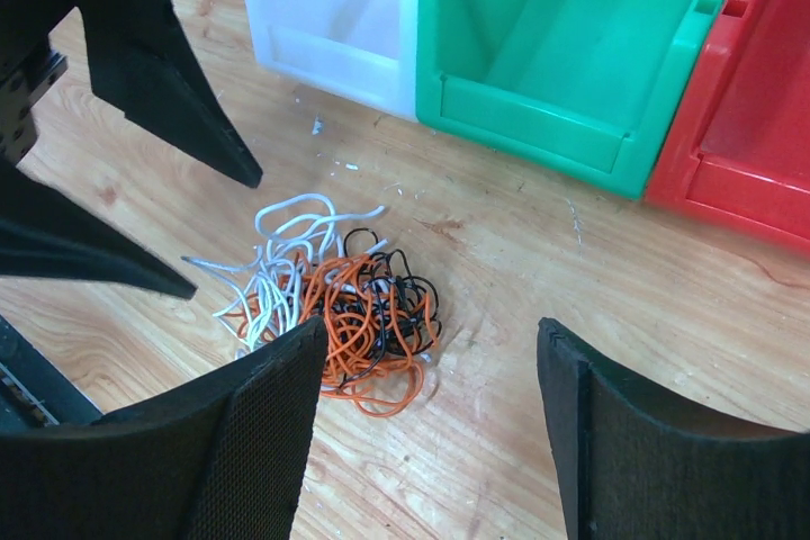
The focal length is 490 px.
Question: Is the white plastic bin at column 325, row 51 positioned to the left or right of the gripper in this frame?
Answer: Left.

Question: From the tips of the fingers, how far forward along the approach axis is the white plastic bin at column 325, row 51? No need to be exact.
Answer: That'd be 18 cm.

